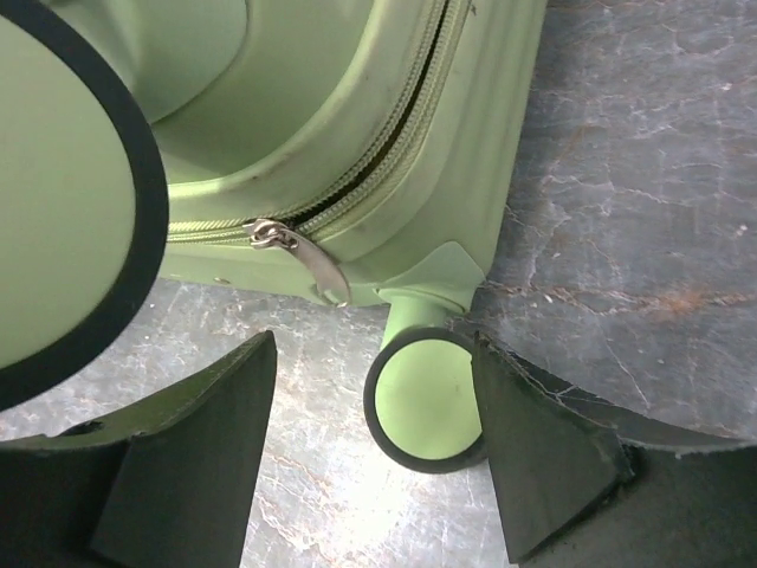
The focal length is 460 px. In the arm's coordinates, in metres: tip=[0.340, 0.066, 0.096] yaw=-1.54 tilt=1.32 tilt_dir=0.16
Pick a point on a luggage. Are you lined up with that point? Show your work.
Luggage: at (337, 142)
Where the gripper would land if it went straight down: (418, 362)
Error right in the picture: about 0.010 m (as if seen from straight overhead; perspective puts the point's pixel left of the landing spot)
Error up in the picture: about 0.046 m
Picture right, in the arm's axes = (cos(yaw), sin(yaw)) = (cos(-1.54), sin(-1.54)) = (0.031, -1.000)
Picture up, in the arm's axes = (-sin(yaw), cos(yaw)) = (1.000, 0.031)
Move = error right * picture right + error up * picture up = 0.010 * (0.031, -1.000) + 0.046 * (1.000, 0.031) = (0.046, -0.009) m
Target = tip + move = (0.340, 0.066) + (0.046, -0.009) = (0.386, 0.057) m
Length of the move = sqrt(0.046^2 + (-0.009)^2) = 0.047 m
Lined up (within 0.02 m)? 0.047 >= 0.02, so no
